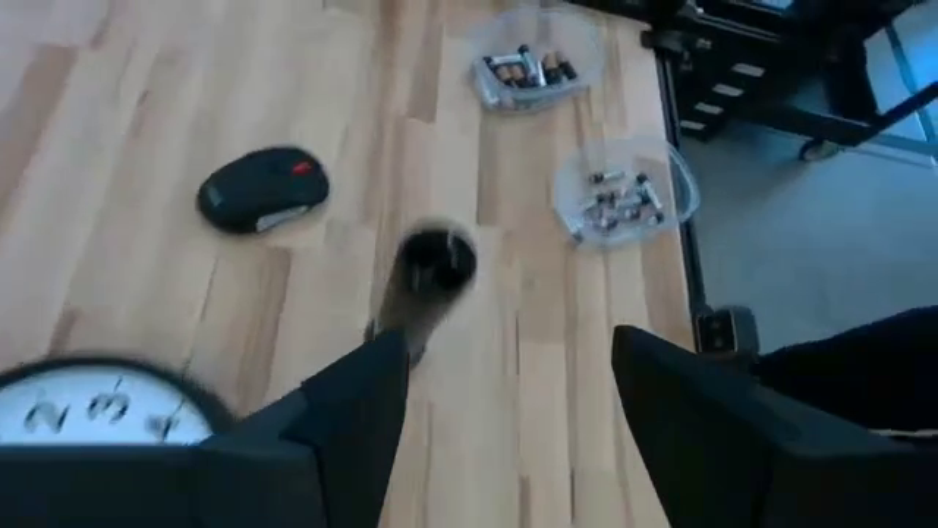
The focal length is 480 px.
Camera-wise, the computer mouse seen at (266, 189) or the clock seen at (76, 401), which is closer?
clock
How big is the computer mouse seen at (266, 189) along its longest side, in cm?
10.4
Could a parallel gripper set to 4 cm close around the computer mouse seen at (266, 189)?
no
